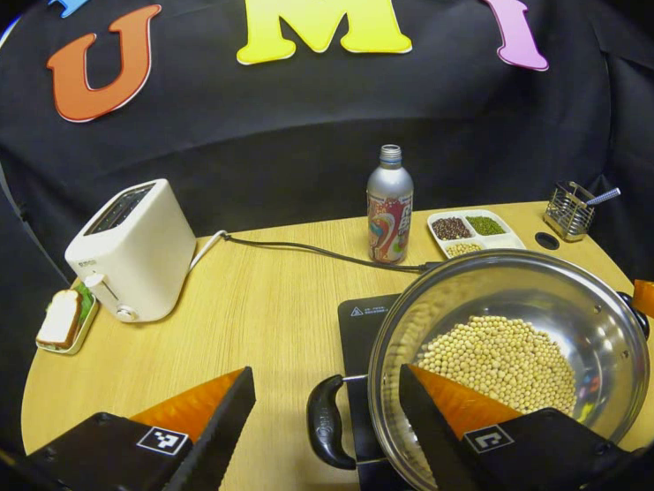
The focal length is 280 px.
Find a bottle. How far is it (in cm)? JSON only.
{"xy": [390, 207], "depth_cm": 34.7}
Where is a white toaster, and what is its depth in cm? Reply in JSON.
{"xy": [131, 249], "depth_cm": 29.5}
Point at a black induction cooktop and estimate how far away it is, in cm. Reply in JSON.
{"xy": [357, 321], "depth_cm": 28.8}
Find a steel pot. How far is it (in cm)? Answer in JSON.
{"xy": [562, 303], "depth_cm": 21.4}
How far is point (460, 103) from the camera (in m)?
0.486
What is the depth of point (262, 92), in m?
0.438
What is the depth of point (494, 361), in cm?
21.7
